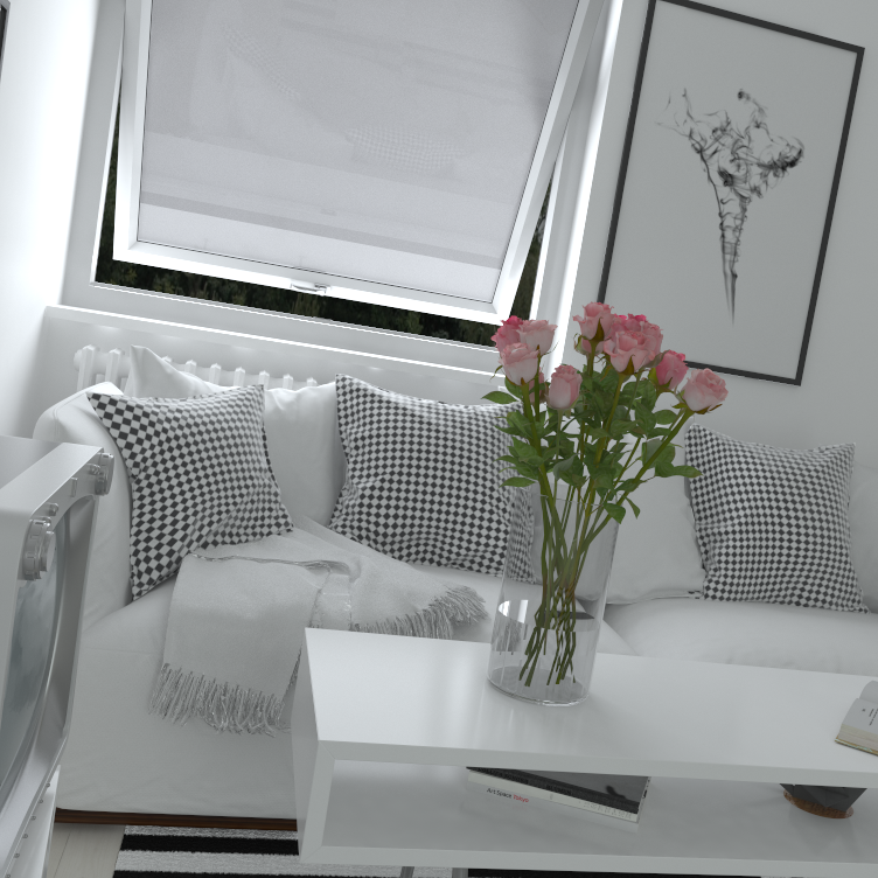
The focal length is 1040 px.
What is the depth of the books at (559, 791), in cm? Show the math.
Edges: (469, 780), (645, 793)
Physical span ~ 27.2 cm
Apparent span = sqrt((645 - 469)**2 + (793 - 780)**2) = 176 px
Distance from the camera = focal length * physical span / apparent span = 1040 * 27.2 / 176 = 160.7 cm
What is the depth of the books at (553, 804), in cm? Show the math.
Edges: (466, 781), (638, 828)
Physical span ~ 27.3 cm
Apparent span = sqrt((638 - 466)**2 + (828 - 781)**2) = 178 px
Distance from the camera = focal length * physical span / apparent span = 1040 * 27.3 / 178 = 159.5 cm
